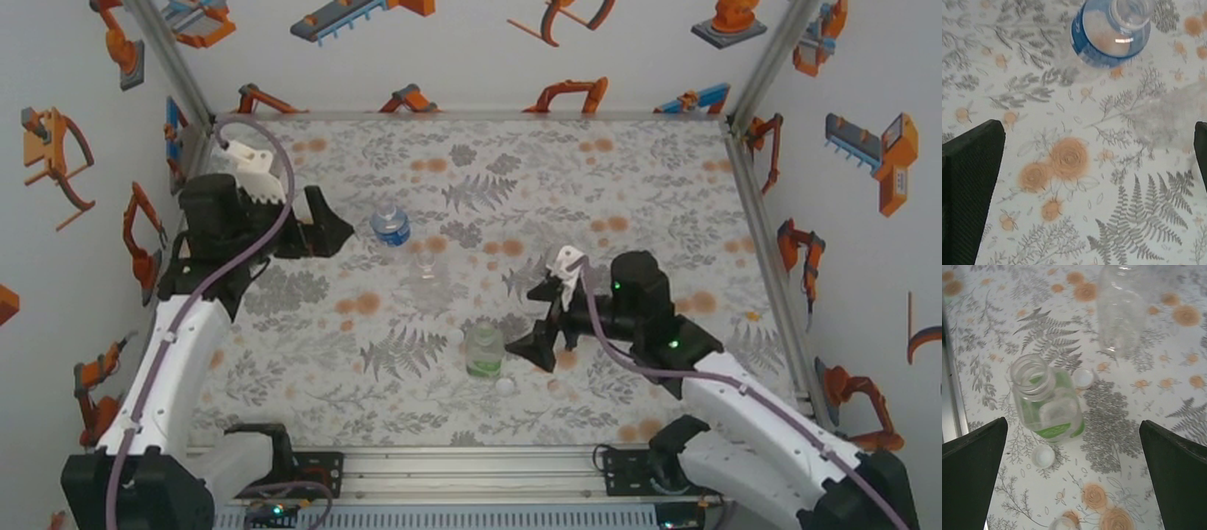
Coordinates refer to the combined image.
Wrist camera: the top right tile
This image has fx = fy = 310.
**Question:** The blue-labelled bottle seen at 1112,29 sideways from the fingers: how far? No need to be exact.
**Answer:** About 1cm to the right.

**Question:** what's the forward distance to the blue-labelled bottle seen at 1112,29 from the fingertips along the gripper's pointing direction
No need to be exact.
**Answer:** It's 11cm.

